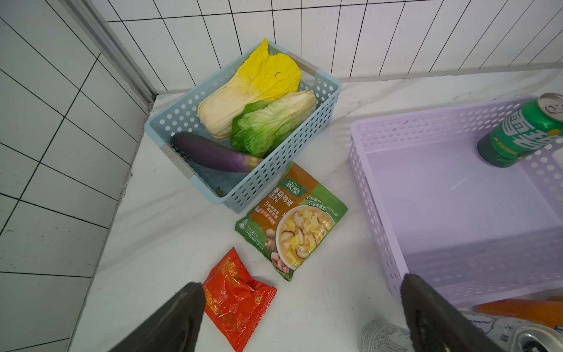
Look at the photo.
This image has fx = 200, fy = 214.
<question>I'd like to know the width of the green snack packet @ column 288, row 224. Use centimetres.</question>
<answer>roughly 14 cm</answer>
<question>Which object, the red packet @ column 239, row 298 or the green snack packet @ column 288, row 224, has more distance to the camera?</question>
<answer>the green snack packet</answer>
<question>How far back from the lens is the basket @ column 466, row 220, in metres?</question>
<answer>roughly 0.33 m</answer>
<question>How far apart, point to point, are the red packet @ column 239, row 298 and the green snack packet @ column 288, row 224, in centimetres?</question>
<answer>roughly 12 cm</answer>
